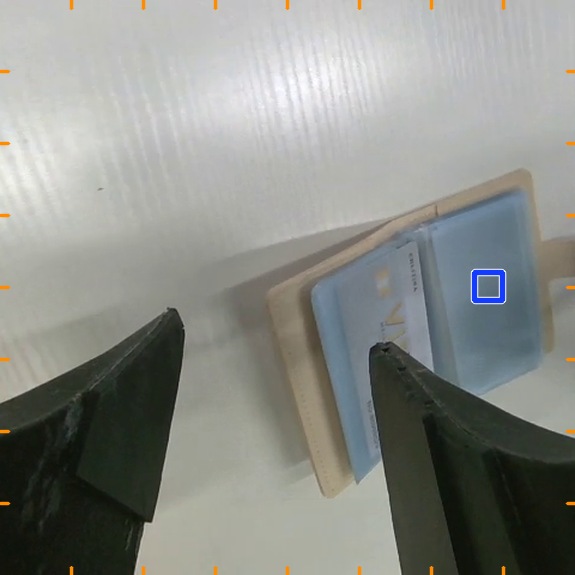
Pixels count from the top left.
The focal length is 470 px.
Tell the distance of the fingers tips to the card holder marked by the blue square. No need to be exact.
Roughly 14 centimetres.
